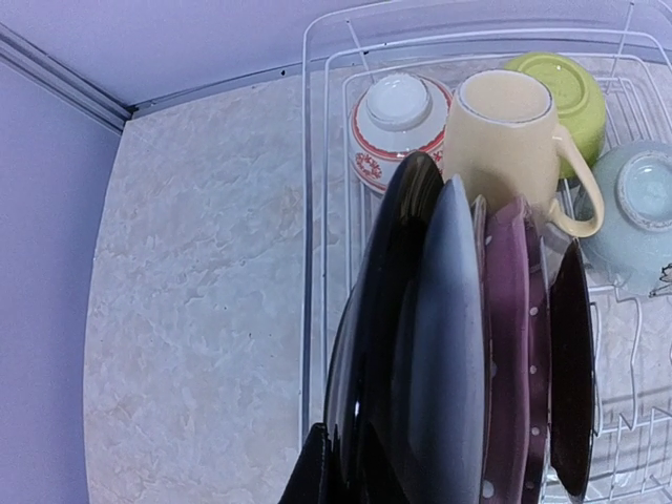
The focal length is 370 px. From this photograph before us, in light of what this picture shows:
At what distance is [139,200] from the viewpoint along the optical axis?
42.7 centimetres

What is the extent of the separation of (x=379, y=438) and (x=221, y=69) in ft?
1.55

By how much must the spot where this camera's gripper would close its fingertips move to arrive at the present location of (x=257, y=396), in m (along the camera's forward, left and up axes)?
(0.227, 0.075, -0.082)

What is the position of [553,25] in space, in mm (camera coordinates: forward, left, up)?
(296, -231, 242)

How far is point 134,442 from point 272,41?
49.6cm

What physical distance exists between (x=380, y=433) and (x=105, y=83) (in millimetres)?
582

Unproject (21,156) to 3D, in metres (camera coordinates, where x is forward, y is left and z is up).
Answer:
(0.356, 0.419, 0.127)

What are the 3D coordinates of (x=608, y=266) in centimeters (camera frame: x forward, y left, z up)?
(20.8, -18.6, -0.9)

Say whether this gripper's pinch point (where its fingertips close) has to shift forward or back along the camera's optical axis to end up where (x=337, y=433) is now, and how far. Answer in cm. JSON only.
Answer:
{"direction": "back", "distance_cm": 1.8}

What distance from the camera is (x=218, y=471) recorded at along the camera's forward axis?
316mm

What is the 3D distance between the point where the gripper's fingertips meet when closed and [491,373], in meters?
0.05

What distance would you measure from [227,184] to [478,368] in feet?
1.16

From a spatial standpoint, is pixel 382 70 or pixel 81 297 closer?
pixel 382 70

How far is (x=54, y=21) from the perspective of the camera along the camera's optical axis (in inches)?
11.55

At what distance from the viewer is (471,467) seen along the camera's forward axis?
0.07m

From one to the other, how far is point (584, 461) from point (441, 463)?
0.10 metres

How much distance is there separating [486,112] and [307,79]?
0.858 ft

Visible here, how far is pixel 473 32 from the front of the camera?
328 millimetres

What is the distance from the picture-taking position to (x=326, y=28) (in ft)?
1.16

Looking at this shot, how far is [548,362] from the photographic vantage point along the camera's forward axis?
153 mm

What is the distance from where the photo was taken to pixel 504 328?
0.11 meters

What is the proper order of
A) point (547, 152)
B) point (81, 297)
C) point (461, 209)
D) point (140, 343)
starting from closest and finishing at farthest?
point (461, 209), point (547, 152), point (140, 343), point (81, 297)

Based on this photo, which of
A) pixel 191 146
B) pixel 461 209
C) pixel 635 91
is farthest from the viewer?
pixel 191 146

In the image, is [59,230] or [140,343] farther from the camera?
[59,230]

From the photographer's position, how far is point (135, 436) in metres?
0.36

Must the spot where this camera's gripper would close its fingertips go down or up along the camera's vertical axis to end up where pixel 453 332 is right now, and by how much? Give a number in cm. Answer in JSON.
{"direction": "up", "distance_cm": 3.1}

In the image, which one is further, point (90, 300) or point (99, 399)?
point (90, 300)
